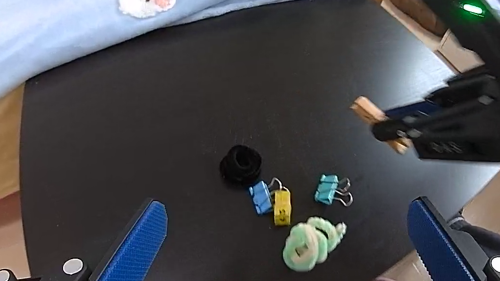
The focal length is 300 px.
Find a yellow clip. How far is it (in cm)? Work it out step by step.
Position in the image: (282, 198)
Endpoints: (280, 189), (283, 226)
Span in the image = √((283 − 280)² + (226 − 189)²) = 37 px
True span ≈ 3.1 cm
Distance from the camera = focal length × true span / span in the image = 300 × 3.1 / 37 = 25.1 cm
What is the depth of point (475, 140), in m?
0.132
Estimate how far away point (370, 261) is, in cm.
23.3
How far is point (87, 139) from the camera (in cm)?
26.2
